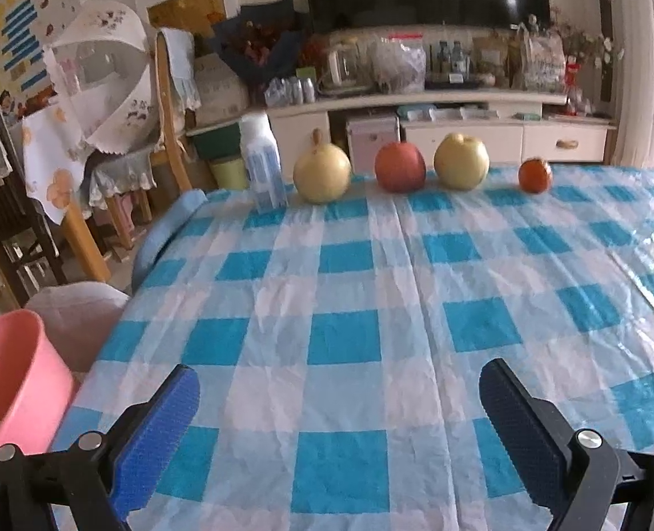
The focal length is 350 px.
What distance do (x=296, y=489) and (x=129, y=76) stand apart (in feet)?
4.846

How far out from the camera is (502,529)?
12.8cm

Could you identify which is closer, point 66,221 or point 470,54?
point 66,221

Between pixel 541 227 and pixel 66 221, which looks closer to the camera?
pixel 541 227

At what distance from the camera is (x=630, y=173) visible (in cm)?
46.0

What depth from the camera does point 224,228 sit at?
0.464 meters

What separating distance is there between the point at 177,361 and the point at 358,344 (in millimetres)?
152

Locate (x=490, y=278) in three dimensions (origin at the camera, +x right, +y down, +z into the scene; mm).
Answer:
(151, 12, 300)

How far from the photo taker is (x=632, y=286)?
0.248m

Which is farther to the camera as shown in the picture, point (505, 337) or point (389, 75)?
point (389, 75)

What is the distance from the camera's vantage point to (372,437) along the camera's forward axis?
196mm

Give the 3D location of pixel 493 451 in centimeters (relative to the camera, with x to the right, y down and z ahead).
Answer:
(9.8, 11.1, 17.0)

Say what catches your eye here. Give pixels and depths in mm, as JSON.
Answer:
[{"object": "TV cabinet", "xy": [458, 124], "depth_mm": 1317}, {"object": "small orange", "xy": [536, 175], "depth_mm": 417}, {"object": "blue-and-white checked cloth", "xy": [344, 335], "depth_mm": 272}, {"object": "pale cushioned stool", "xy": [76, 306], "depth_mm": 360}, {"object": "yellow pear", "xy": [323, 175], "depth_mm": 449}, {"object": "red apple", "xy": [400, 168], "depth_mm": 450}]

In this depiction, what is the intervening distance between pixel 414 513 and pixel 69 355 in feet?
1.560

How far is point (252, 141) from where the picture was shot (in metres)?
0.429

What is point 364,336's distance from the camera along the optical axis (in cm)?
26.8

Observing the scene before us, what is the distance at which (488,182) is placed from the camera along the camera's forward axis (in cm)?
47.1

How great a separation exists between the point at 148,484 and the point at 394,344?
0.211 meters
